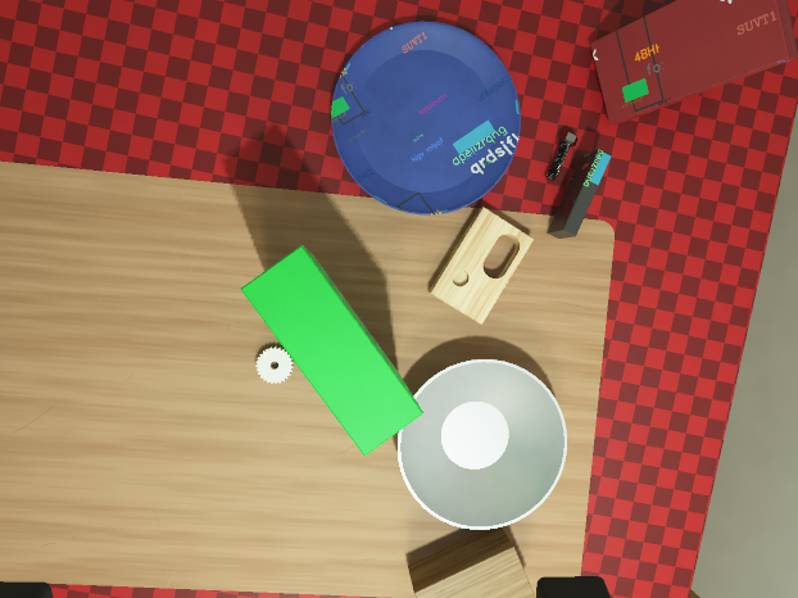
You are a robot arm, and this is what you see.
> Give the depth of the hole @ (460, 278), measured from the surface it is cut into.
0.6 cm
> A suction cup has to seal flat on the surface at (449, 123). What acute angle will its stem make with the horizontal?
90°
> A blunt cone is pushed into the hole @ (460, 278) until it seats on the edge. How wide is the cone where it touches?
1.3 cm
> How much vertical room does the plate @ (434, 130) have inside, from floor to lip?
0.9 cm
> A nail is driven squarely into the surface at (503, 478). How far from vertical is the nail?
36°
